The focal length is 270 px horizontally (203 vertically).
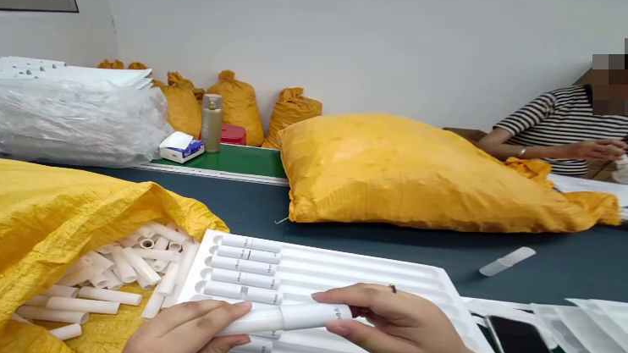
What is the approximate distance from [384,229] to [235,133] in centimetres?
126.4

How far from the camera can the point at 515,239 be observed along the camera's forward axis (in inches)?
31.84

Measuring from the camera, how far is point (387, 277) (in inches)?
18.06

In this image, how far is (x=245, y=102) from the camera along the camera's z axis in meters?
2.138

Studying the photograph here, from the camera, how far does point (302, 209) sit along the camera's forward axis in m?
0.584

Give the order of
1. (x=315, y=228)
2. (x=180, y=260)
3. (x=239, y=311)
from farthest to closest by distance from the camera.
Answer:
(x=315, y=228) > (x=180, y=260) > (x=239, y=311)

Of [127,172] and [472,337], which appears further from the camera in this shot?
[127,172]

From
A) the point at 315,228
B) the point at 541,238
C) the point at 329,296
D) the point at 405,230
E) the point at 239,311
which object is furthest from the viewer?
the point at 541,238

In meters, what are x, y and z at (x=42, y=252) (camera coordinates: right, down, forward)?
(-0.306, 0.106, 0.221)

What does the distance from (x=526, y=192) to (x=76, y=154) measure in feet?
3.424

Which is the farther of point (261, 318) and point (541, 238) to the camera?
point (541, 238)

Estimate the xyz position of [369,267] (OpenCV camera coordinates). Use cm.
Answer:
(9.6, 20.5, 46.5)

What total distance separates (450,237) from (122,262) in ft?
2.453

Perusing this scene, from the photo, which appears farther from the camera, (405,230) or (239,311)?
(405,230)

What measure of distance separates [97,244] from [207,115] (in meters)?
0.613

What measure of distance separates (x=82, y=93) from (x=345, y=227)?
0.728 m

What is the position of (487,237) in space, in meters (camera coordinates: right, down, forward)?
(0.424, 0.213, 0.785)

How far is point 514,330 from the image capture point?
48.6 cm

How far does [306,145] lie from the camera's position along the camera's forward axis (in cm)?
71.7

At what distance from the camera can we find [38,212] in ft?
0.969

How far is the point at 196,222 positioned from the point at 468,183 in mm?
565

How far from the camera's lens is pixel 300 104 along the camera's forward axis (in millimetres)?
2327

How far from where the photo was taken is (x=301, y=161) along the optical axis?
685 millimetres
